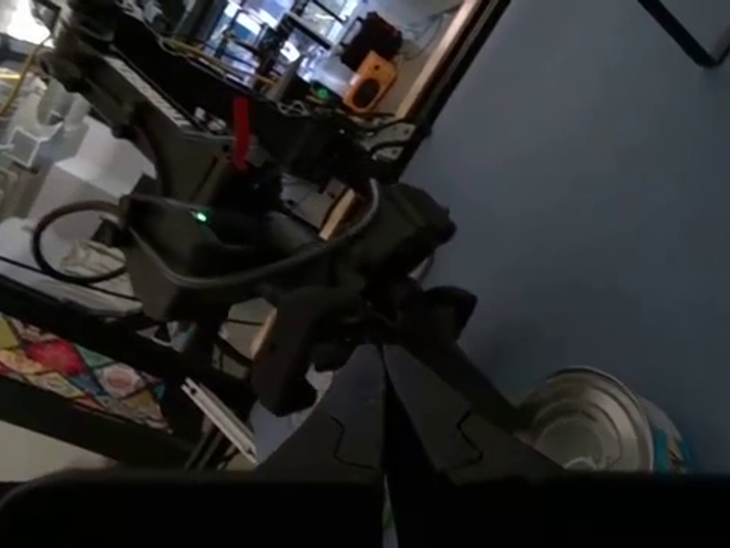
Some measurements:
[request] Tell me if the point at 352,131 is farther away than the point at 412,38. Answer yes or no.
[reply] no
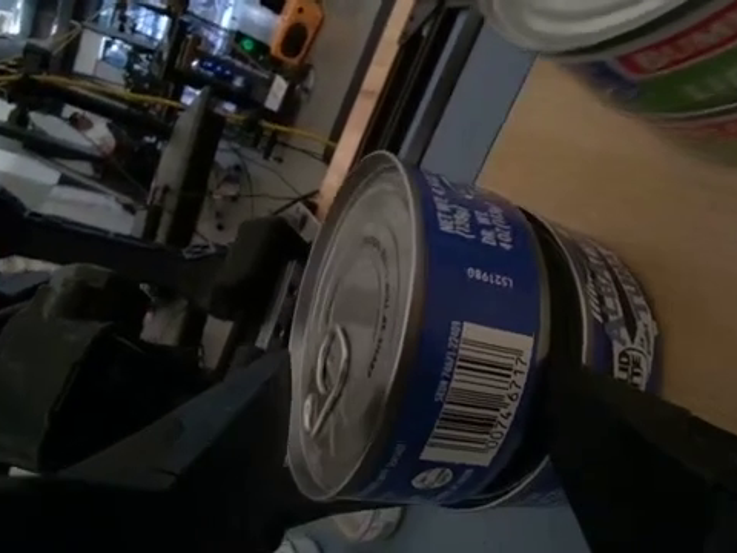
[request] Tell me if the point at 277,74 is farther away than the point at 76,352. Answer yes or no.
[reply] yes
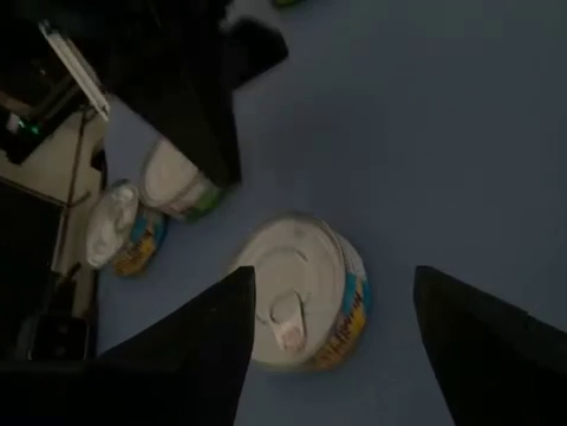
[request] Tell me if the point at 553,178 is farther away than the point at 367,102. Answer yes or no.
[reply] no
